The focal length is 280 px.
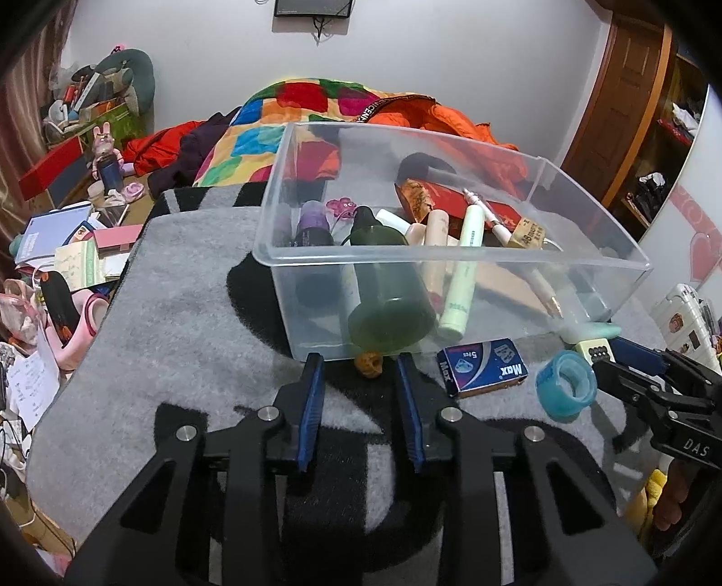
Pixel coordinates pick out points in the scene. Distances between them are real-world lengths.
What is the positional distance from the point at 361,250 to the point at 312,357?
0.180ft

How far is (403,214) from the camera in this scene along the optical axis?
0.759 ft

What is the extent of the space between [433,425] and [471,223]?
0.479 feet

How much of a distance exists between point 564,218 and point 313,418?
0.890ft

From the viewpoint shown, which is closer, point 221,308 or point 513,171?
point 221,308

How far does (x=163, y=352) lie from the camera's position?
0.120m

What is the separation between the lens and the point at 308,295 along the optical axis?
0.093 metres

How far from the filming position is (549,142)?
5.416 ft

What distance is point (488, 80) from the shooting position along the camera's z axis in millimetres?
1283

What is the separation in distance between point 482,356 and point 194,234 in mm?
211

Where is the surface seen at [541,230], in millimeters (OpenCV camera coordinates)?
(139, -48, 178)

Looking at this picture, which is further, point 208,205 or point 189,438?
point 208,205

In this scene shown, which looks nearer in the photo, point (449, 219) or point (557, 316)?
point (557, 316)

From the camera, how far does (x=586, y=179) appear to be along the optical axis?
58.19 inches

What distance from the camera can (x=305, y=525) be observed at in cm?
7.9

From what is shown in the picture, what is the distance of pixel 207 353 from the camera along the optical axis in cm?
12.5

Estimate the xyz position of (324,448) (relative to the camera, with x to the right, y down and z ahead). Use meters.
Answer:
(-0.016, 0.066, 0.104)

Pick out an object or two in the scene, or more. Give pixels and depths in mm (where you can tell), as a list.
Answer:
- wooden door (628, 90)
- clear plastic bin (451, 261)
- small orange bead (368, 362): 124 mm
- blue tape ring (564, 385)
- blue Max box (481, 367): 132 mm
- patchwork quilt (293, 112): 605 mm
